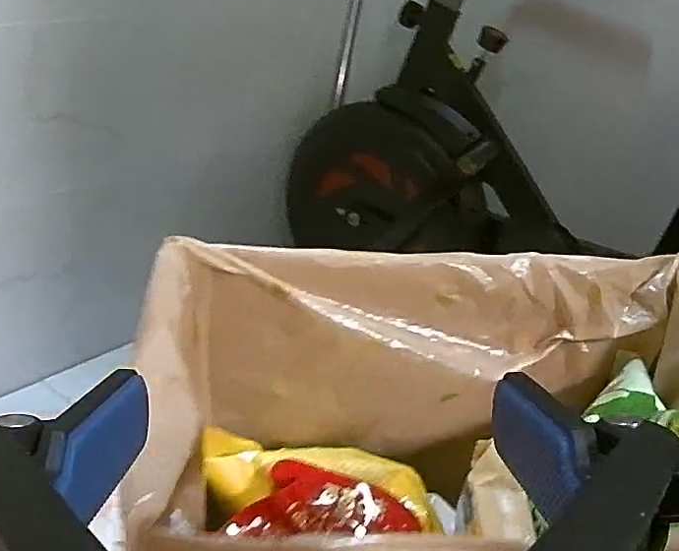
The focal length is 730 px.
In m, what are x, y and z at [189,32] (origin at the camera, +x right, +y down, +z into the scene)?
(-0.280, -0.449, 1.300)

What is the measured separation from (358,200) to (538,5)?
558mm

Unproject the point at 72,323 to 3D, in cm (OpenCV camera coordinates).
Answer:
(-50.4, 9.6, 133.0)

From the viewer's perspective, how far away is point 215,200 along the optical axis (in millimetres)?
1515

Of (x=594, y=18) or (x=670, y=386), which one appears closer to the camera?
(x=670, y=386)

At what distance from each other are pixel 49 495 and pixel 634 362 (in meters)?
0.361

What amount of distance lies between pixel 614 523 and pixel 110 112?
49.90 inches

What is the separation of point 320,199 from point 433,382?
119.6cm

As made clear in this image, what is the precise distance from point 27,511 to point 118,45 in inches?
48.63

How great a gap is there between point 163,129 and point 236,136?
20.1cm

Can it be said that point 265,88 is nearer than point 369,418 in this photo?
No

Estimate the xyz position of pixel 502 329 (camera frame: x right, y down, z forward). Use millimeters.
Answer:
(84, 29, 376)

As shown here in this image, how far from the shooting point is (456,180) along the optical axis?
4.314ft

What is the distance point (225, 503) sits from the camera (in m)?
0.262

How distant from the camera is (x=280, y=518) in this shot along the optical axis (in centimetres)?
25.3

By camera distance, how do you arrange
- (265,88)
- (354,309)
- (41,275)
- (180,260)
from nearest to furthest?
1. (180,260)
2. (354,309)
3. (41,275)
4. (265,88)

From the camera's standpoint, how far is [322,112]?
1.681 metres

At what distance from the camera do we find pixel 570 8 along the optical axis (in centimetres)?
138.0

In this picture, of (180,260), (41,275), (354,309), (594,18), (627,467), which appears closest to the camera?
(627,467)

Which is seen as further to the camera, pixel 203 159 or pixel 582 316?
pixel 203 159

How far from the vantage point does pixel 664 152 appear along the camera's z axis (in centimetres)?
133.5

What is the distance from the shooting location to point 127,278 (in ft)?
4.610

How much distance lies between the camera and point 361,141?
4.712ft
